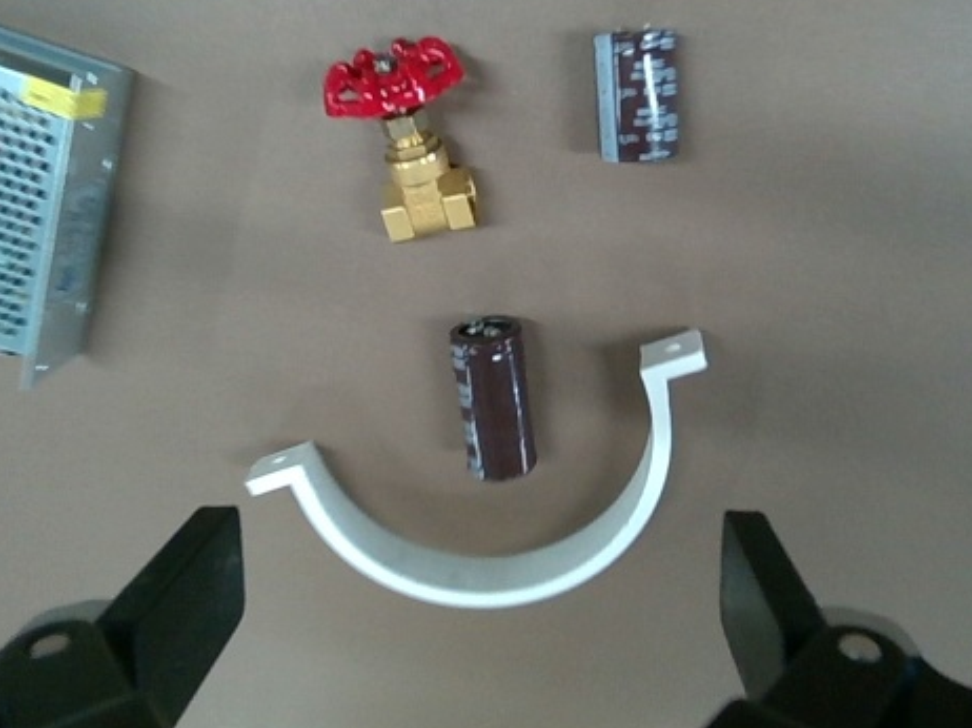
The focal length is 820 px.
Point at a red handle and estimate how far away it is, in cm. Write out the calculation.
Position in the image: (373, 85)
Edges: (325, 98), (457, 61)
Size in pixels = √((457 - 325)² + (98 - 61)²) = 137 px
Real size ≈ 4.8 cm
Distance from the camera = focal length × real size / size in pixels = 820 × 4.8 / 137 = 28.7 cm
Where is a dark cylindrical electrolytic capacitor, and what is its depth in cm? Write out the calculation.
Position in the image: (487, 344)
Edges: (483, 318), (502, 477)
Size in pixels = √((502 - 483)² + (477 - 318)²) = 160 px
Real size ≈ 6.5 cm
Distance from the camera = focal length × real size / size in pixels = 820 × 6.5 / 160 = 33.3 cm
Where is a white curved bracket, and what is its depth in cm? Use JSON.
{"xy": [434, 575], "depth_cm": 36.1}
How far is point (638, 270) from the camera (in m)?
0.336
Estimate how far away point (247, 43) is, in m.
0.320
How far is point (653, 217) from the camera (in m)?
0.330
